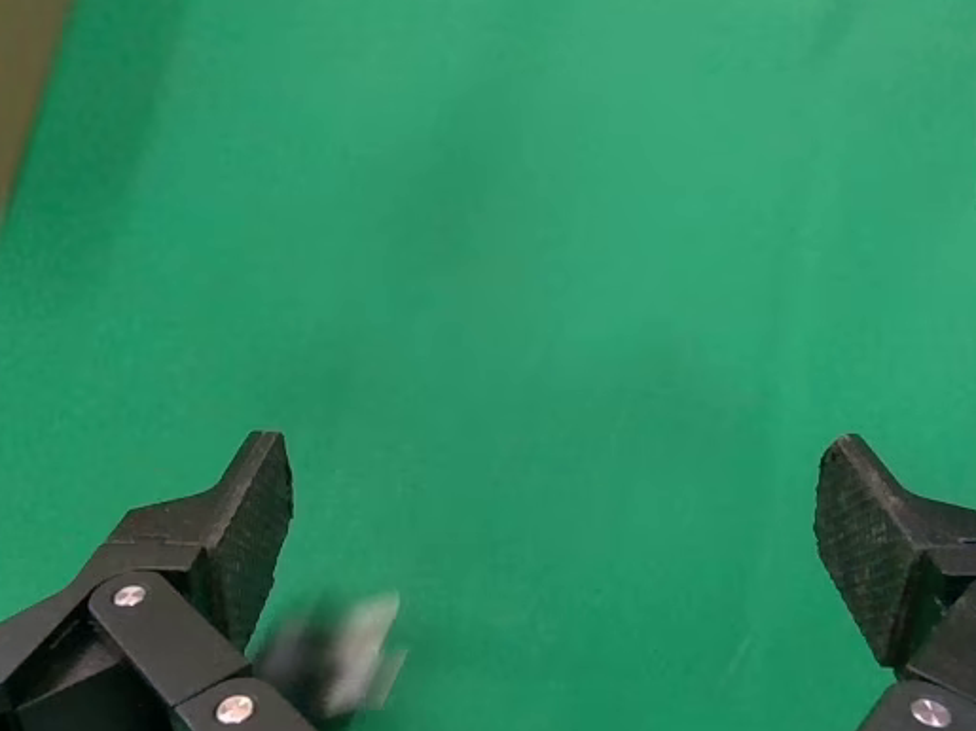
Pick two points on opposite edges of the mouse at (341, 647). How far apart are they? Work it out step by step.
True span: about 3.8 cm
Opposite edges: (302, 612), (390, 690)
Span in the image = sqrt((390 - 302)^2 + (690 - 612)^2) = 118 px
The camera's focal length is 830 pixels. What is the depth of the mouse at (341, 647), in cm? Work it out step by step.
Depth = focal length * true span / span in the image = 830 * 3.8 / 118 = 26.7 cm
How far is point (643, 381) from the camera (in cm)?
28.5
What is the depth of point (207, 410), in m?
0.277
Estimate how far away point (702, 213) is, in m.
0.295
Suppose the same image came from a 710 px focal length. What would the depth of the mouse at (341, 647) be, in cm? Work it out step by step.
Depth = focal length * true span / span in the image = 710 * 3.8 / 118 = 22.9 cm
